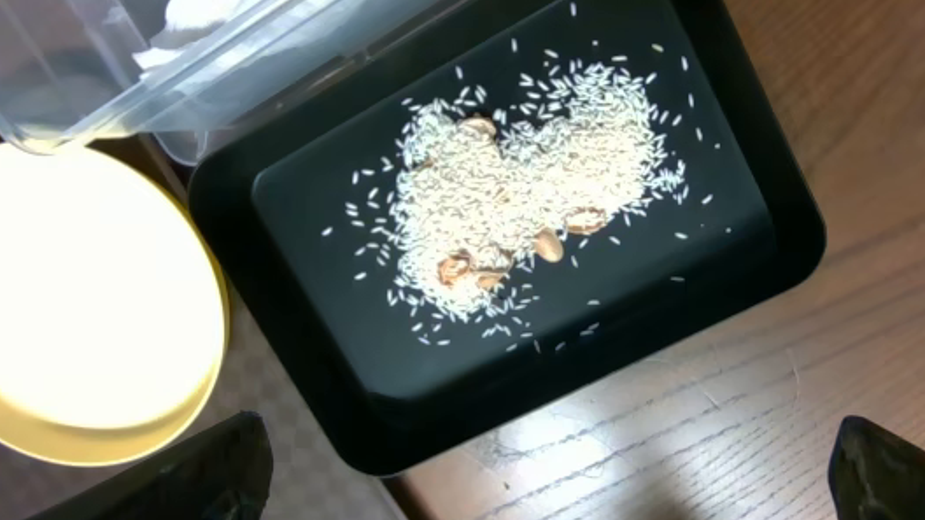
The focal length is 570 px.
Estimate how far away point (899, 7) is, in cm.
28.1
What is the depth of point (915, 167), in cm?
29.5
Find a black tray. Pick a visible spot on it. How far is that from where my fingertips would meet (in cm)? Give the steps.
Where the fingertips would meet: pixel (541, 465), depth ≈ 9.5 cm
Black tray: pixel (402, 396), depth ≈ 33.3 cm
Forward = object depth - fingertip depth = 33.3 - 9.5 = 23.8 cm
Right of the fingertips ≈ -8.2 cm
Down from the fingertips ≈ 4.7 cm
Straight-line distance = √(forward² + right² + down²) = √(23.8² + (-8.2)² + 4.7²) = 25.6 cm
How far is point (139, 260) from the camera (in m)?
0.320
